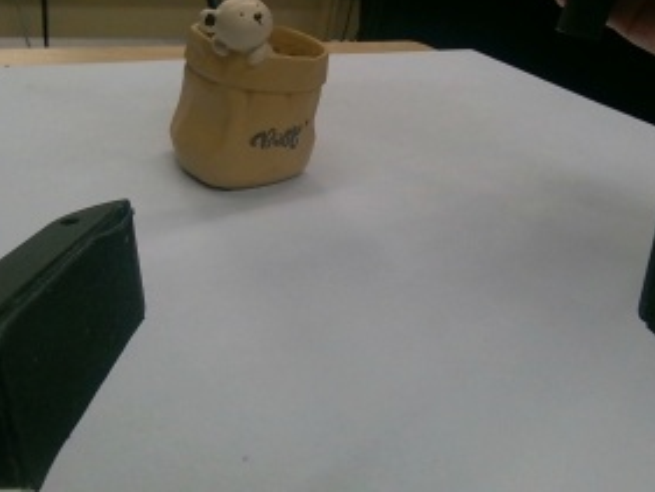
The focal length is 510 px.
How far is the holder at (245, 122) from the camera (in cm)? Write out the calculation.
Physical size ≈ 7.4 cm
Edge pixels: (186, 58), (325, 75)
Apparent size = √((325 − 186)² + (75 − 58)²) = 140 px
Distance from the camera = focal length × physical size / apparent size = 510 × 7.4 / 140 = 27.0 cm
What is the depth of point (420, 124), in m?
0.44
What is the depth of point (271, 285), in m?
0.23
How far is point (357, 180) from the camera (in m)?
0.33
